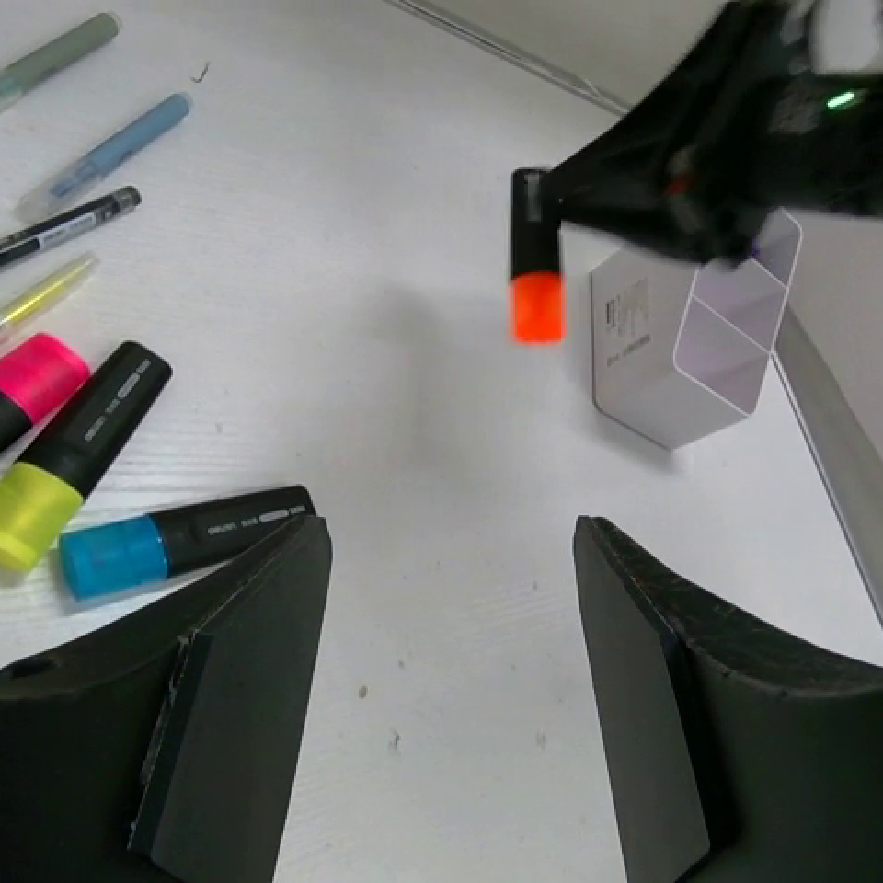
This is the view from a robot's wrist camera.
Input: how much to nudge the hand left or right for the black pen near (70, 225)
[1] left: 170 millimeters
[2] right: 170 millimeters
Output: 1
Input: What distance along the pointing axis separates the jaws from the pale yellow pen near (0, 326)?
[1] 231 millimeters
[2] 132 millimeters
Output: 2
Input: How far is it, along the gripper's heading, from the fingertips to the black pen near (70, 225)?
[1] 109 millimeters
[2] 191 millimeters
Output: 2
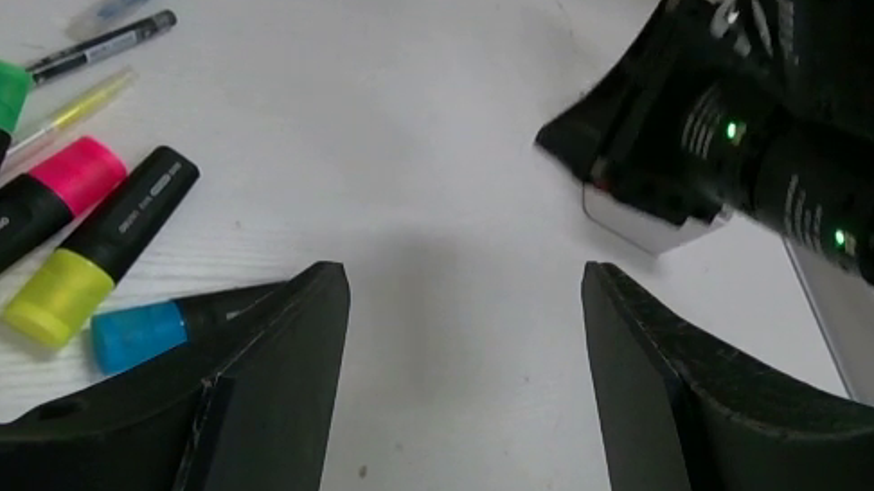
Input: how much to nudge the hand left or right for the black pen near (119, 40)
[1] left: 176 millimeters
[2] right: 176 millimeters
Output: 1
Input: What distance along the pointing axis separates the jaws from the black pen near (119, 40)?
[1] 42 millimeters
[2] 197 millimeters
[3] 91 millimeters
[4] 19 millimeters
Output: 2
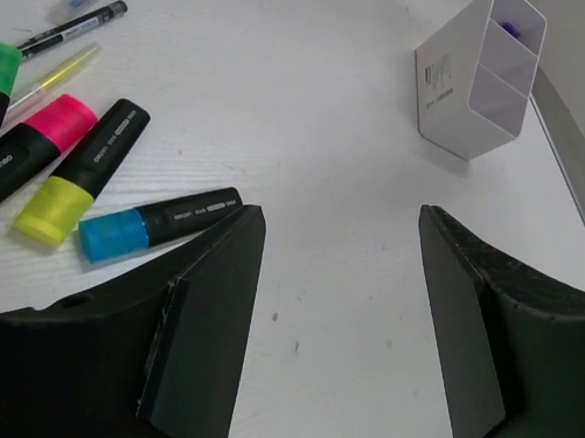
Input: how much to nudge the hand left or right for the black pen near (32, 47)
[1] right: 198 millimeters
[2] left: 198 millimeters
Output: 2
Input: What distance along the pointing axis separates the jaws from the box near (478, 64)?
[1] 311 millimeters
[2] 630 millimeters
Output: 1
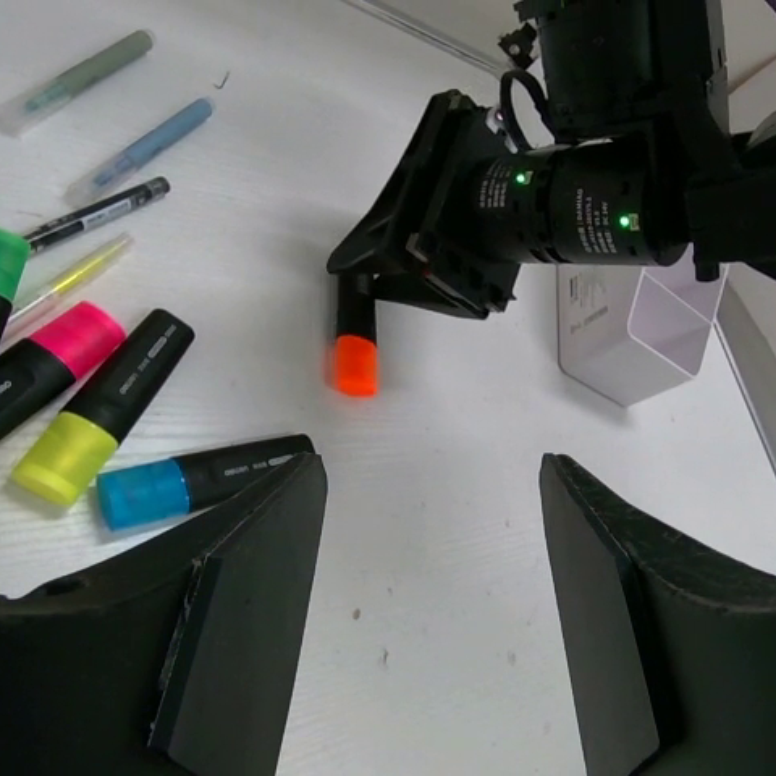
Input: how much to nudge the hand left or right for the pale yellow pen near (39, 303)
[1] left: 180 millimeters
[2] right: 180 millimeters
Output: 1
Input: What distance along the pointing axis separates the jaws from the pale yellow pen near (39, 303)?
[1] 129 millimeters
[2] 85 millimeters
Output: 1
